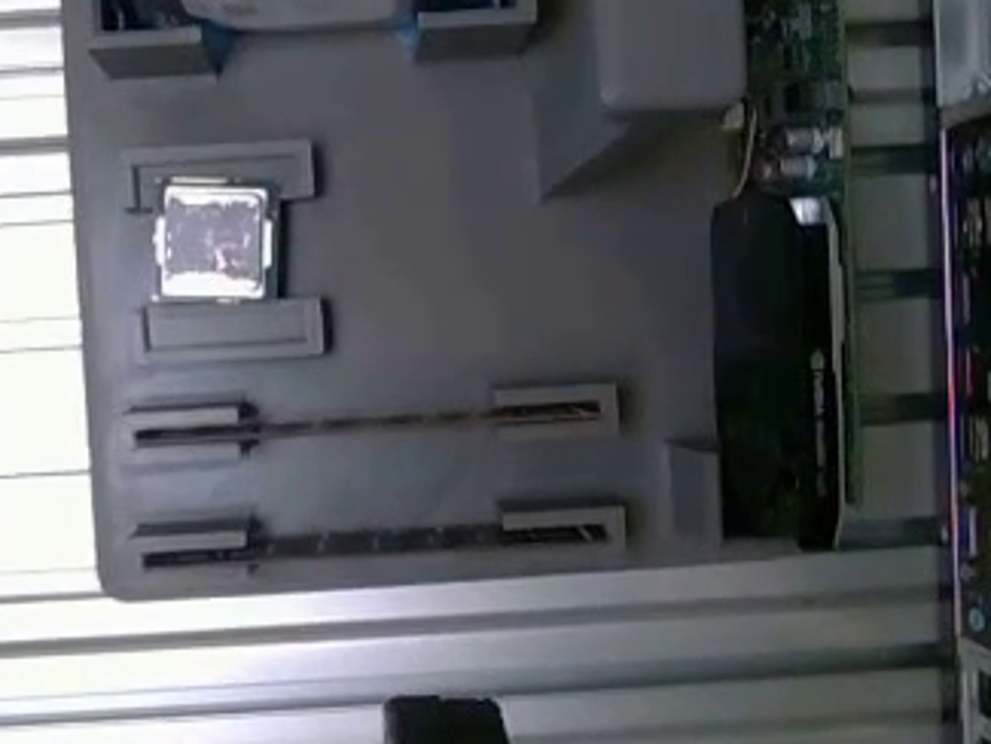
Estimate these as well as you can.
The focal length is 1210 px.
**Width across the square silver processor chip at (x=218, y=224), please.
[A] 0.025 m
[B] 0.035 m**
[B] 0.035 m

